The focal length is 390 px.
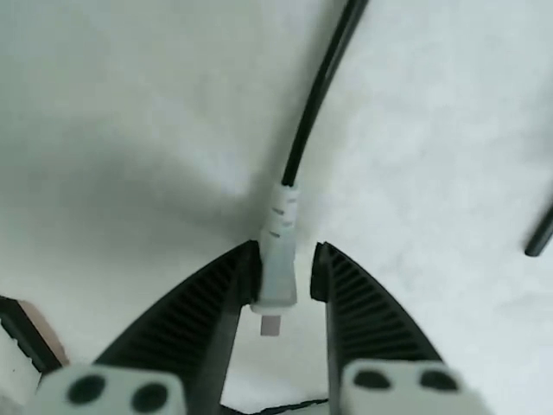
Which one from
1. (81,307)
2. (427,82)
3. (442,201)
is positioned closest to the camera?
(427,82)

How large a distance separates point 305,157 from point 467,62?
4.6cm

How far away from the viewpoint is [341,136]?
0.349 feet

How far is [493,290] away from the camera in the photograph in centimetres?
15.9

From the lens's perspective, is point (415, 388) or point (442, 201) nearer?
point (415, 388)

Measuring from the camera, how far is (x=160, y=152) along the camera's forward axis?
0.107 metres

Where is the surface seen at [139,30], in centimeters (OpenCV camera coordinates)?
(-2.9, -3.7, 8.5)

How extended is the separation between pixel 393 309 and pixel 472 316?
0.319 ft

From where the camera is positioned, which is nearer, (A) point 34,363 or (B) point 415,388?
(B) point 415,388

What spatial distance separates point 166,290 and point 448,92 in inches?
4.52

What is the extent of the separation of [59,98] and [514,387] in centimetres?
26.7

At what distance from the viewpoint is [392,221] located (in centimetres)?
13.0

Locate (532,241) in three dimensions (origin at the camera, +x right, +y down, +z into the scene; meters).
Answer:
(0.092, 0.014, 0.139)

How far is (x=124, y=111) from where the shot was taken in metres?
0.098

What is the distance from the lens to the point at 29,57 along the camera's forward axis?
0.288 feet

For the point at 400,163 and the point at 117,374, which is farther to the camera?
the point at 400,163

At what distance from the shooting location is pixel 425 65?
94 millimetres

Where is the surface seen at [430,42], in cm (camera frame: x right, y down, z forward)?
(3.7, -3.6, 9.1)

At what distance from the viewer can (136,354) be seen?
8.4 centimetres

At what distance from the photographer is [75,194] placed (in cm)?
11.5

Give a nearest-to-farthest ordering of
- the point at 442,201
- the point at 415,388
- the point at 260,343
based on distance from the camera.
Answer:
the point at 415,388, the point at 442,201, the point at 260,343

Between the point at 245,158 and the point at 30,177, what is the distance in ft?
0.196

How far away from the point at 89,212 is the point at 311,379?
14.5 centimetres
